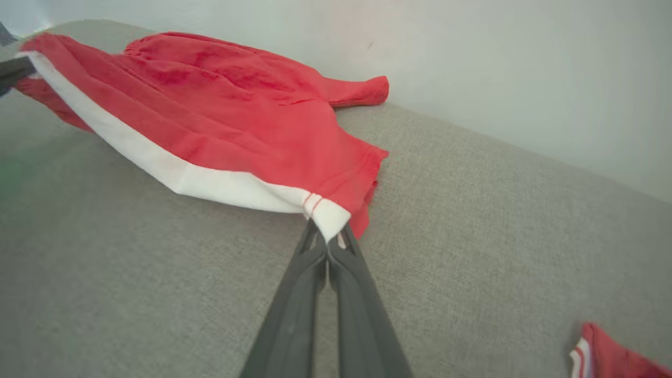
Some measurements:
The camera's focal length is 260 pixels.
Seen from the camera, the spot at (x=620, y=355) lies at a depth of 6 in.
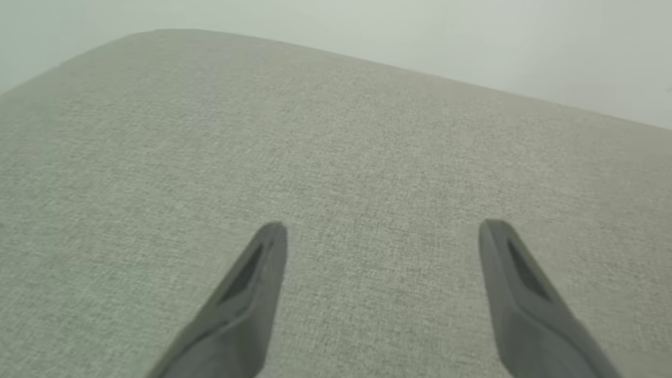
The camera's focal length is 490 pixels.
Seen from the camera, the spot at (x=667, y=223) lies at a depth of 11 in.
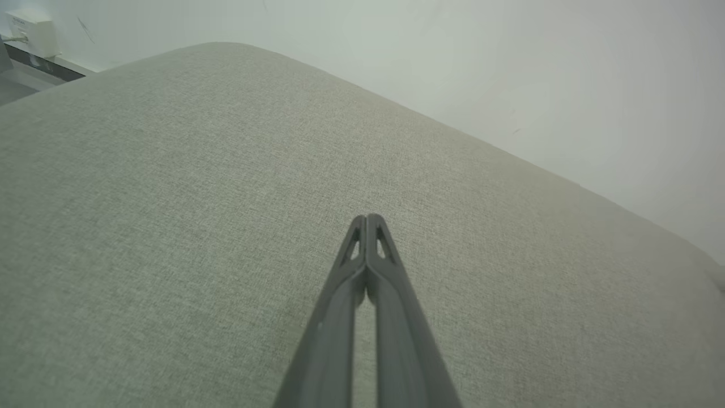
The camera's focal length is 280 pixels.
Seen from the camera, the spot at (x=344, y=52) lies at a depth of 23 in.
